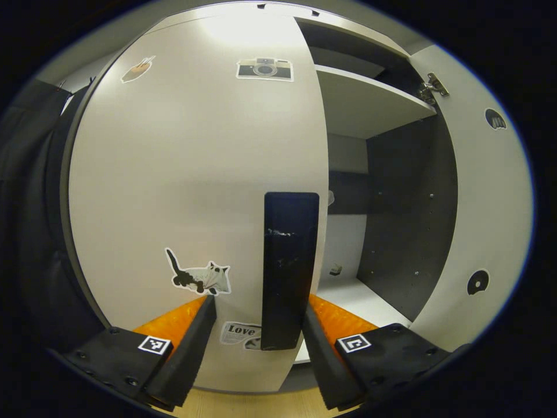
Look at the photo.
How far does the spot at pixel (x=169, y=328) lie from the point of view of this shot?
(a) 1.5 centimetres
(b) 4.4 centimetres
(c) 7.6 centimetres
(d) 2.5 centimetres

c

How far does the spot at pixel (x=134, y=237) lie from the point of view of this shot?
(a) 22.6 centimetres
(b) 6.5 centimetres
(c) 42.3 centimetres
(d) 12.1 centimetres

d

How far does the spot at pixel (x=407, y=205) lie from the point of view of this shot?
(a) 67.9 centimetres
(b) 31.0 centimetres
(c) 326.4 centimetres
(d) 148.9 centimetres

b

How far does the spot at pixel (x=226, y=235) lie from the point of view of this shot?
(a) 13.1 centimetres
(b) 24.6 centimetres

a

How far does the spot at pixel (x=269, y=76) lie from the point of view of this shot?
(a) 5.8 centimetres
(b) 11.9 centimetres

b

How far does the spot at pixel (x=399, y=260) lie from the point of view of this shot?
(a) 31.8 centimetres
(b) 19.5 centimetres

a

